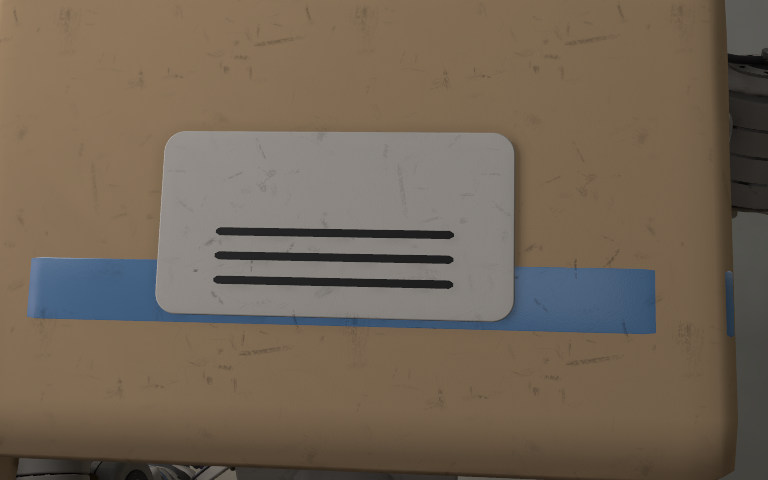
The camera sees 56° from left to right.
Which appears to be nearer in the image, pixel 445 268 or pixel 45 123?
pixel 445 268

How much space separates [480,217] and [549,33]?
0.108 meters

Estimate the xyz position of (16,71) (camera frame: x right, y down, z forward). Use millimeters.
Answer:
(-209, -96, 409)

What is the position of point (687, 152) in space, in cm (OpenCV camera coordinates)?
(15.9, -4.6, 37.6)

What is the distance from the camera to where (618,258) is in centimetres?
37.1

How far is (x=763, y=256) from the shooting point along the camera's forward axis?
4.160ft

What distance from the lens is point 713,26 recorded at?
38.5 cm

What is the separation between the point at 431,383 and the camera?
0.371m

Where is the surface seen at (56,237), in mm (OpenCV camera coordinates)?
(-180, -1, 395)

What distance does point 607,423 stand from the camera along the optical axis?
0.362 metres

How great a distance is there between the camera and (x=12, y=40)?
0.411m

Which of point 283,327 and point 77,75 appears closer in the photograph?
point 283,327

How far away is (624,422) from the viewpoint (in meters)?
0.362

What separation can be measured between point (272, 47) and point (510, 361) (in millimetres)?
214

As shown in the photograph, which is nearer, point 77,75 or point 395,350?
point 395,350

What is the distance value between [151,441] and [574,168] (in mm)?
266

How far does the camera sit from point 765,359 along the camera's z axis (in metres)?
1.247

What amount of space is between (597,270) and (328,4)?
205 millimetres

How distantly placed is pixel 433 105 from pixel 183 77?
5.52 inches

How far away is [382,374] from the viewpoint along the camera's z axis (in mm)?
373

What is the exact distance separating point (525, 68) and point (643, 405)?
0.609ft
